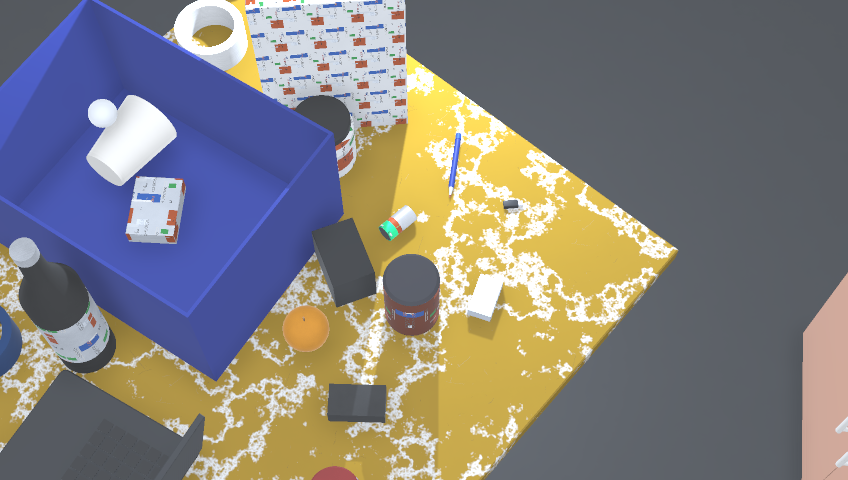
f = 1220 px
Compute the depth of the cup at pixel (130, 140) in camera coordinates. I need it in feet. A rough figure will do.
approximately 6 feet
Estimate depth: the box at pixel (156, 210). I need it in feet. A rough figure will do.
approximately 6 feet
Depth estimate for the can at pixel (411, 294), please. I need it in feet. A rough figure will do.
approximately 5 feet
